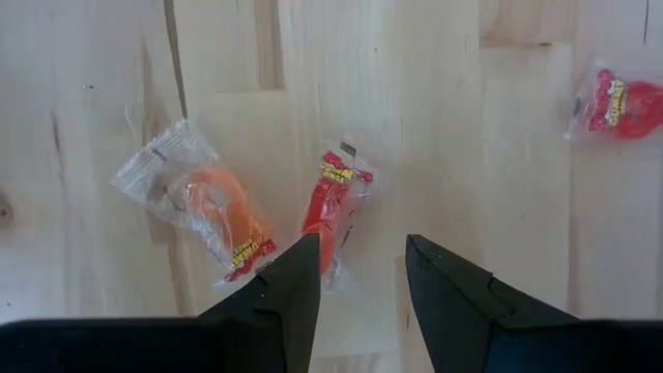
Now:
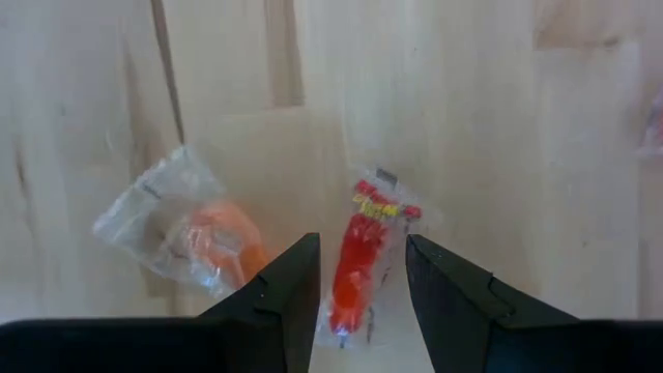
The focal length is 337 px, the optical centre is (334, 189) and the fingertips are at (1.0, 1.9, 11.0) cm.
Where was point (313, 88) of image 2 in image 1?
[292, 76]
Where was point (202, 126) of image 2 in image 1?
[201, 104]
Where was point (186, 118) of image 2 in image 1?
[189, 97]
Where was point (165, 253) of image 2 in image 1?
[167, 202]
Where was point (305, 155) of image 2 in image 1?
[283, 130]
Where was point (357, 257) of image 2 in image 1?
[322, 211]
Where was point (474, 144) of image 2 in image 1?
[426, 127]
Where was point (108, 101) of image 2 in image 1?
[126, 81]
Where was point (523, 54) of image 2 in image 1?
[470, 53]
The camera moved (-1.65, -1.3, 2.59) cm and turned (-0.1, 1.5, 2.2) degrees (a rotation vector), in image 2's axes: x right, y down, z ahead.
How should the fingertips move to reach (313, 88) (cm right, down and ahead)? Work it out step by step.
Same point in image 1: (292, 76)
Lens distortion: small
Corrected for the turn = (292, 76) rotated by (0.1, -1.5, -2.2) degrees = (279, 77)
Shift in x = 279 − 313 = -34 px
Pixels from centre = 279 − 334 = -55 px
Depth = (focal length × move right − pixels from centre × move ahead) ÷ shift = (337 × (-1.65) − (-55) × 2.59) ÷ (-34) = (-556.05 − (-142.45)) ÷ (-34) = -413.6 ÷ (-34) = 12.2 cm
Right of the camera = (x − centre x) × depth ÷ focal length = (313 − 334) × 12.2 ÷ 337 = -0.8 cm
Down from the camera = (y − centre y) × depth ÷ focal length = (88 − 189) × 12.2 ÷ 337 = -3.7 cm
From the fingertips = (right, down, depth) − fingertips = (-0.8, -3.7, 12.2) − (1.0, 1.9, 11.0) = (-1.8, -5.6, 1.2) cm
Between the fingers? no
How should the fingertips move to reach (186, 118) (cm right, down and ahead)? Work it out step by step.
Same point in image 1: (189, 97)
Lens distortion: small
Corrected for the turn = (189, 97) rotated by (0.1, -1.5, -2.2) degrees = (175, 101)
Shift in y = 101 − 118 = -17 px
Pixels from centre = 101 − 189 = -88 px
Depth = (focal length × move down − pixels from centre × move ahead) ÷ shift = (337 × (-1.3) − (-88) × 2.59) ÷ (-17) = (-438.1 − (-227.92)) ÷ (-17) = -210.18 ÷ (-17) = 12.4 cm
Right of the camera = (x − centre x) × depth ÷ focal length = (186 − 334) × 12.4 ÷ 337 = -5.4 cm
Down from the camera = (y − centre y) × depth ÷ focal length = (118 − 189) × 12.4 ÷ 337 = -2.6 cm
From the fingertips = (right, down, depth) − fingertips = (-5.4, -2.6, 12.4) − (1.0, 1.9, 11.0) = (-6.4, -4.5, 1.4) cm
Between the fingers? no
